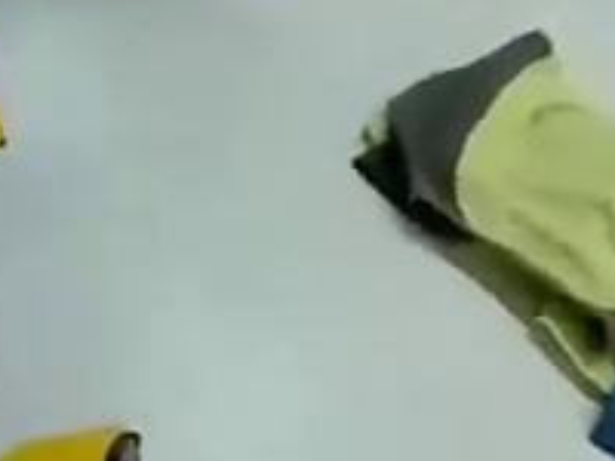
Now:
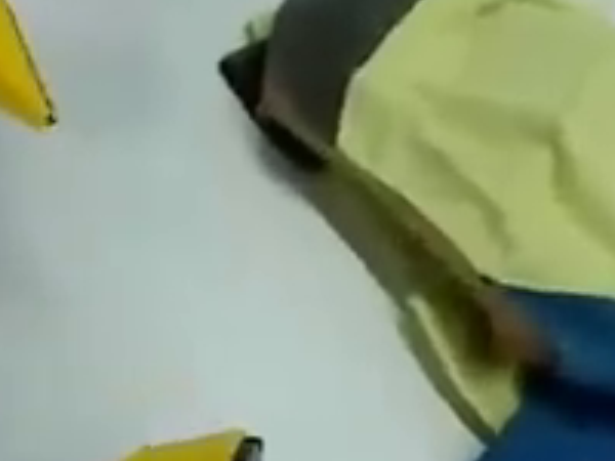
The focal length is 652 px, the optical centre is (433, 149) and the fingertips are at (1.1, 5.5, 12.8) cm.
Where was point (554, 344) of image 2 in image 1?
out of view
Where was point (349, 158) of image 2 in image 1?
[477, 231]
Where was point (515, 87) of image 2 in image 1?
[575, 174]
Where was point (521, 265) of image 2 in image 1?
[606, 295]
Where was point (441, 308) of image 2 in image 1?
[566, 324]
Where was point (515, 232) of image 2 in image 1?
[596, 274]
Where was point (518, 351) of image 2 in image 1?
out of view
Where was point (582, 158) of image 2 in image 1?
out of view
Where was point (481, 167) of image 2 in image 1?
[562, 231]
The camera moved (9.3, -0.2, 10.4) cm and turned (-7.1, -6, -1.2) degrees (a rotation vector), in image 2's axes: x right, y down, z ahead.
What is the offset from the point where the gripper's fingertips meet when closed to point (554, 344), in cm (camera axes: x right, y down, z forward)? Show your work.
Match in image 1: out of view, so can't triangulate
Depth by eye ≈ 18.7 cm
Right of the camera ≈ 3.6 cm
Down from the camera ≈ 5.8 cm
From the fingertips = (right, down, depth) - fingertips = (3.6, 5.8, 18.7) - (1.1, 5.5, 12.8) = (2.5, 0.3, 5.9) cm
Is that point where the fingertips would close? no
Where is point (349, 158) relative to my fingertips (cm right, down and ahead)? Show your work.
Match in image 1: (477, 231)
Lens distortion: small
With the camera's turn undone = (477, 231) rotated by (7.1, 6, 1.2) degrees = (545, 152)
Parallax in x = 545 - 349 = 196 px
Pixels from centre = 545 - 433 = 112 px
Depth = (focal length · move right - pixels from centre · move ahead) / parallax = (652 · 9.3 - 112 · 10.4) / 196 = (6063.6 - 1164.8) / 196 = 4898.8 / 196 = 25.0 cm
Right of the camera = (x - centre x) · depth / focal length = (349 - 433) · 25.0 / 652 = -3.2 cm
Down from the camera = (y - centre y) · depth / focal length = (158 - 149) · 25.0 / 652 = 0.3 cm
From the fingertips = (right, down, depth) - fingertips = (-3.2, 0.3, 25.0) - (1.1, 5.5, 12.8) = (-4.3, -5.2, 12.2) cm
Is that point where the fingertips would close? no
